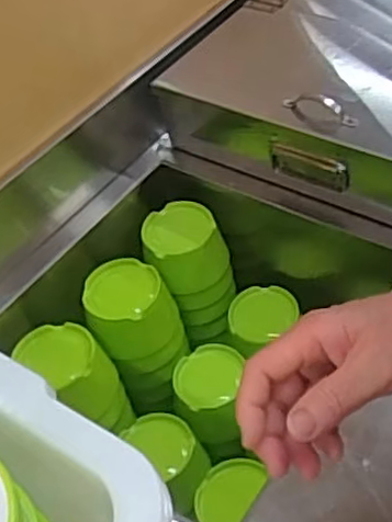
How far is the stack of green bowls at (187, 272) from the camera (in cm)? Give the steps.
Edge pixels: (160, 209), (224, 338)
Physical span ~ 18.8 cm
Span in the image = sqrt((224 - 160)**2 + (338 - 209)**2) = 144 px
Focal length ~ 710 px
Distance from the camera = focal length * physical span / span in the image = 710 * 18.8 / 144 = 92.7 cm
